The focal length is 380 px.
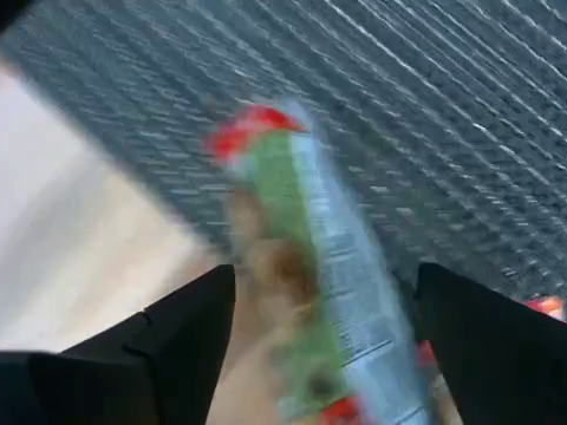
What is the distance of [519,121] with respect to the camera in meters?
0.125

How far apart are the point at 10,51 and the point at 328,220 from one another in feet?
0.436

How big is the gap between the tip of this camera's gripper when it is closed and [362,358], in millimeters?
24

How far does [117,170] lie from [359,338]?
3.97 inches

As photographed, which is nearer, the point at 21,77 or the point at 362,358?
the point at 362,358

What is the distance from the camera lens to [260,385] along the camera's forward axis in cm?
13.3

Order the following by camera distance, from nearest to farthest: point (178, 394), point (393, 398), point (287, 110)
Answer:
point (178, 394)
point (393, 398)
point (287, 110)

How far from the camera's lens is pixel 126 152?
138 mm

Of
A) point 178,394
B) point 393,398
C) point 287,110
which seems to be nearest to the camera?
point 178,394

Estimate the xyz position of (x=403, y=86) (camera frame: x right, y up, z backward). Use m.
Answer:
(0.041, 0.043, -0.129)

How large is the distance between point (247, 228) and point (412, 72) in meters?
0.077

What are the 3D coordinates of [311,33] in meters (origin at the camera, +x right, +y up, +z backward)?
(0.010, 0.062, -0.132)

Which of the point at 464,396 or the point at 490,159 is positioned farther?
the point at 490,159

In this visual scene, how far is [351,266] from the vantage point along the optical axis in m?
0.115

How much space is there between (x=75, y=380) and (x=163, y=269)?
0.098m

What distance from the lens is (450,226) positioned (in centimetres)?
12.7

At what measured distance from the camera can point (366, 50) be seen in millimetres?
130

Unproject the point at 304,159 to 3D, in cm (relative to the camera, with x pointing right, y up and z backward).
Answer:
(0.6, 1.5, -11.1)

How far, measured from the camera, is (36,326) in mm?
142

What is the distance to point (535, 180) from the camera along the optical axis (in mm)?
124

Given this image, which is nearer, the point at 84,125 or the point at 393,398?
the point at 393,398

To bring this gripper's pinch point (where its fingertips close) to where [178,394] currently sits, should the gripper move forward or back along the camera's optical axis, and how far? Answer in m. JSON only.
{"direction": "back", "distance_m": 0.040}

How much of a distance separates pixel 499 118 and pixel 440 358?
8.2 cm

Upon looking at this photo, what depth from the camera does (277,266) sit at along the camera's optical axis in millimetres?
113

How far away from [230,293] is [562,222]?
11.1 cm

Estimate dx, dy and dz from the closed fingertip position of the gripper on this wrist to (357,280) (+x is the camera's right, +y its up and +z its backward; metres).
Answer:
(0.009, -0.001, -0.006)

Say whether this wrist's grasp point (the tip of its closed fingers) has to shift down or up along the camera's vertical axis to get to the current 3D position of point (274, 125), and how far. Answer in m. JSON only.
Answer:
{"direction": "up", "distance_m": 0.045}
